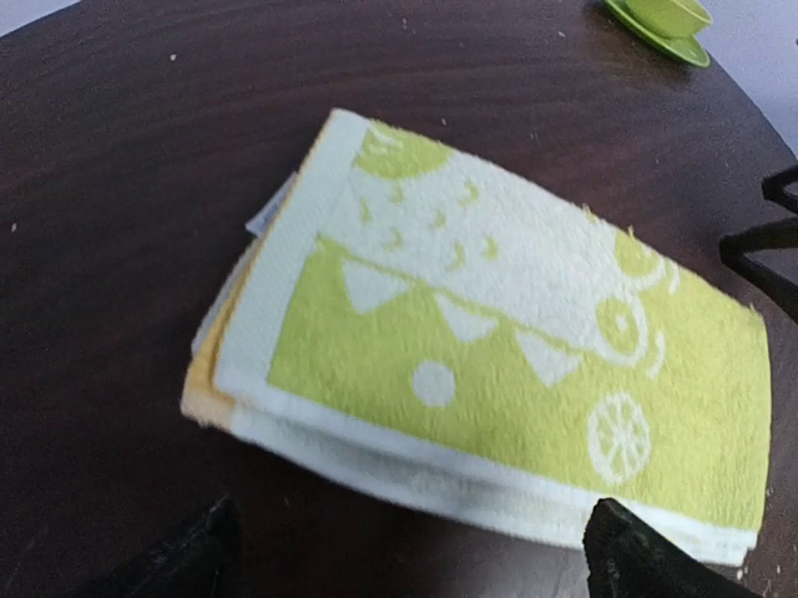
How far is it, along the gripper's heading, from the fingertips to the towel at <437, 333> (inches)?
I'd say 2.1 in.
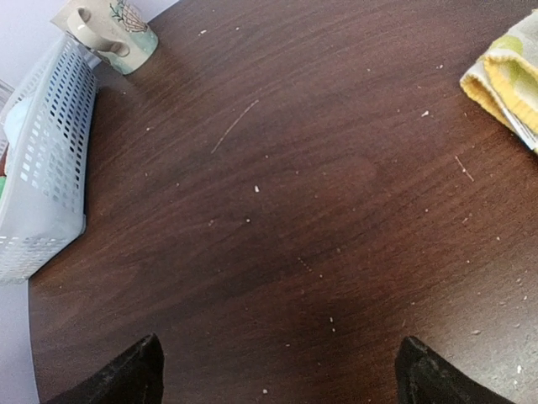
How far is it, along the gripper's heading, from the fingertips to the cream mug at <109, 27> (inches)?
I'd say 10.0 in.
